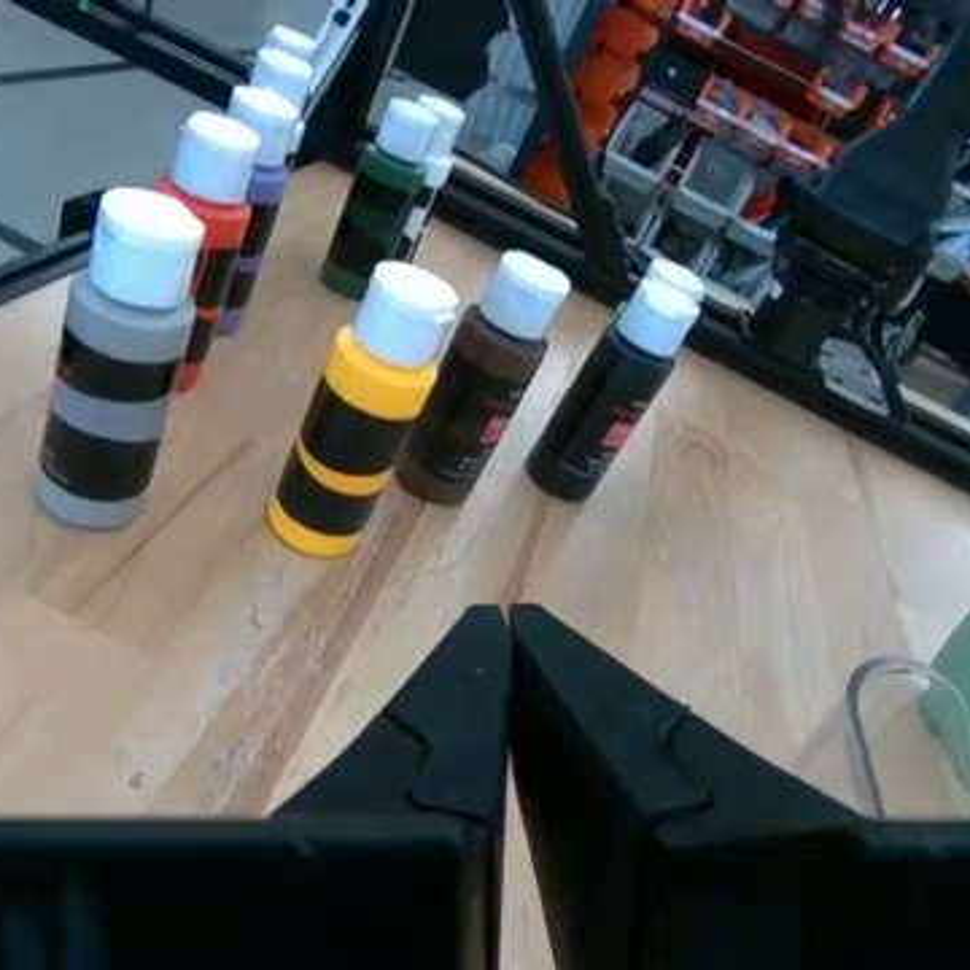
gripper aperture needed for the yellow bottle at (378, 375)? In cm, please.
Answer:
2.9cm
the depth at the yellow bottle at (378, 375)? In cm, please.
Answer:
25.8cm
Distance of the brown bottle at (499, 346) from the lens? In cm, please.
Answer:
30.8cm
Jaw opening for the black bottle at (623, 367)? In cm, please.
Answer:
3.2cm
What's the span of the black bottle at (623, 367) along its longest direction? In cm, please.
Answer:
9.8cm
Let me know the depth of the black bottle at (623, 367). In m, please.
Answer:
0.353m
